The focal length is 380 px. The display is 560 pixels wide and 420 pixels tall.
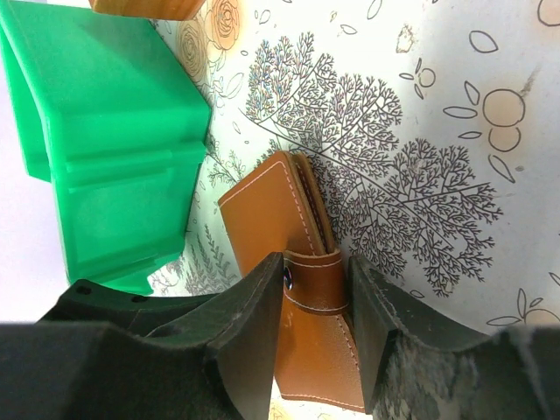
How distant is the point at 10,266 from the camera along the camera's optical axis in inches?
22.79

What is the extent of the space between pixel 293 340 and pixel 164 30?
200mm

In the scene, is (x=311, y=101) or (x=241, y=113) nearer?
(x=311, y=101)

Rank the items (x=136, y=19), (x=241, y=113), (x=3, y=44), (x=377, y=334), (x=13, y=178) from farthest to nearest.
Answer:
1. (x=13, y=178)
2. (x=136, y=19)
3. (x=3, y=44)
4. (x=241, y=113)
5. (x=377, y=334)

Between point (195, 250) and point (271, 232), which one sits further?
point (195, 250)

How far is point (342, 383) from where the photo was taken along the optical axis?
14.0 centimetres

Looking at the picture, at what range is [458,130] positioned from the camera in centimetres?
10.4

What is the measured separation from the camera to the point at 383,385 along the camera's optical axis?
2.94 inches

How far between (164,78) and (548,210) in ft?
0.642

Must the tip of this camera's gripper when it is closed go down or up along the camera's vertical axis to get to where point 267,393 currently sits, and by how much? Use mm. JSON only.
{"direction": "down", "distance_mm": 32}

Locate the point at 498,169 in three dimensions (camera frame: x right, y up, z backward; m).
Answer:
(0.059, 0.011, -0.097)

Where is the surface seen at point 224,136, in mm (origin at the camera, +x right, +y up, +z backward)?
(-30, 40, -211)

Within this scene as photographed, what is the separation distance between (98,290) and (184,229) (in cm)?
6.9

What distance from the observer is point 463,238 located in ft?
0.361

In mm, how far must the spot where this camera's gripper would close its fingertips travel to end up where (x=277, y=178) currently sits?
36

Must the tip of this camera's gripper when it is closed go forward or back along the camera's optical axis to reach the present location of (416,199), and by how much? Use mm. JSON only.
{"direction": "back", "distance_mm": 28}

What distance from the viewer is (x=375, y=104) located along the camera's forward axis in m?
0.125

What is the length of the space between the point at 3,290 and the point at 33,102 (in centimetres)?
44.2

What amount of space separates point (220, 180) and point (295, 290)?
4.03 inches

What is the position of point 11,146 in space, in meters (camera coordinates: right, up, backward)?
(-0.348, 0.083, -0.530)

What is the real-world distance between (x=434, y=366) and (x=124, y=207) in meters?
0.204

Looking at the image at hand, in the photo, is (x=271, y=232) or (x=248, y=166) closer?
(x=271, y=232)

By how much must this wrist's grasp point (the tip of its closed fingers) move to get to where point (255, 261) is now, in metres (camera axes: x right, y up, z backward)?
(-0.026, -0.004, -0.029)

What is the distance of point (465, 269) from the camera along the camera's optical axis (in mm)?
112

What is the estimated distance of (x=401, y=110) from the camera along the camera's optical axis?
0.386 ft

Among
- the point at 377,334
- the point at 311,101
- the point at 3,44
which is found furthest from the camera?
the point at 3,44

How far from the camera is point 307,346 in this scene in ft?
0.502
